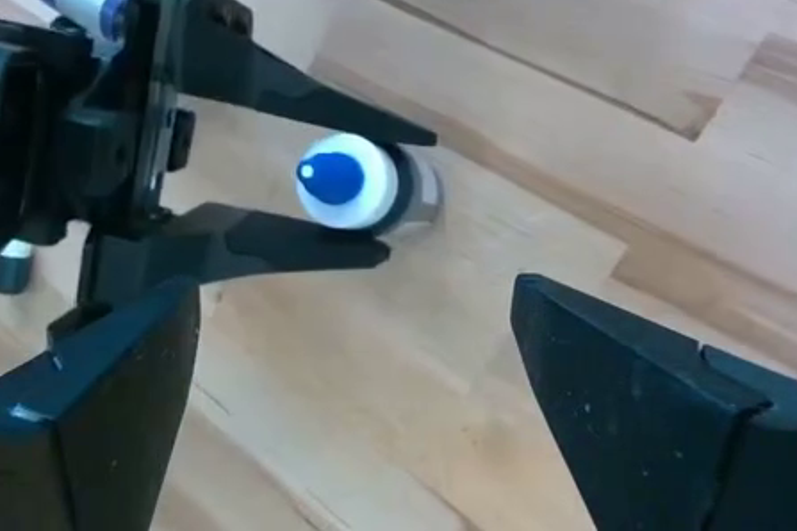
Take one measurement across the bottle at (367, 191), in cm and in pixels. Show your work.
True size ≈ 2.5 cm
Opposite edges: (361, 229), (376, 145)
Size in pixels = √((376 - 361)² + (229 - 145)²) = 85 px
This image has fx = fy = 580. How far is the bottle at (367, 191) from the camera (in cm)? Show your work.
Distance from the camera = focal length · true size / size in pixels = 580 · 2.5 / 85 = 17.1 cm
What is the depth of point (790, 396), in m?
0.064
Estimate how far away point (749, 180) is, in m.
0.205
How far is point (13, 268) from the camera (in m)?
0.340
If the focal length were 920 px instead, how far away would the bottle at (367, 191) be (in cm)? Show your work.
Distance from the camera = focal length · true size / size in pixels = 920 · 2.5 / 85 = 27.1 cm
